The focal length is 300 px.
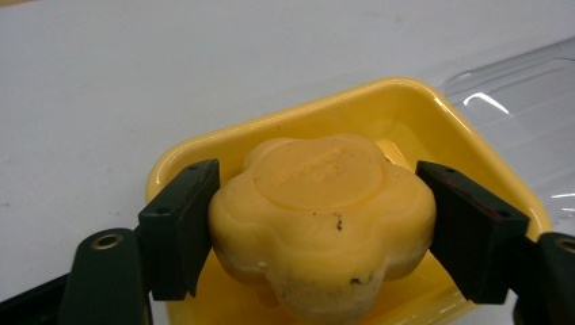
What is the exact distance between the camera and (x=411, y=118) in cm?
13.8

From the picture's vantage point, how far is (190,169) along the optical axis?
8.8cm

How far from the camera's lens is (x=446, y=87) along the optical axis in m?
0.18

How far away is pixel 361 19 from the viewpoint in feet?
0.71

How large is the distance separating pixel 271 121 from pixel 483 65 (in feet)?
0.52

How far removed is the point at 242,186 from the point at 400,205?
40 millimetres

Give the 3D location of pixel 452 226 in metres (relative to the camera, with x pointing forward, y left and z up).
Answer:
(0.076, -0.043, -0.017)

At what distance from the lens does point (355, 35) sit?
20.6 centimetres

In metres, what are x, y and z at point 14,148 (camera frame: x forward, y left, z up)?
(0.156, 0.146, 0.008)

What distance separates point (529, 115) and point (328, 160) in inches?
6.28

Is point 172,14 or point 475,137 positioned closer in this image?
point 475,137

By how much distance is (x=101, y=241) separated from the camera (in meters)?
0.06

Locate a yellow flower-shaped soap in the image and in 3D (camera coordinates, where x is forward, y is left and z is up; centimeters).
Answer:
[322, 203], at (7.0, -0.8, -1.0)

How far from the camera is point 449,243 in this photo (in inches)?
3.03

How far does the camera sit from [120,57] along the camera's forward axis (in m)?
0.19

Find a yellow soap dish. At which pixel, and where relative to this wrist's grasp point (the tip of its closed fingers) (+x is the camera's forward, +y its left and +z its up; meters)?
(468,163), offset (0.005, -0.064, 0.007)

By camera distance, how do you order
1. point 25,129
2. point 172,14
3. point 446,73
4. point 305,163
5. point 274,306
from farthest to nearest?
point 172,14, point 446,73, point 25,129, point 274,306, point 305,163

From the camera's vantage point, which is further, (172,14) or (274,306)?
(172,14)
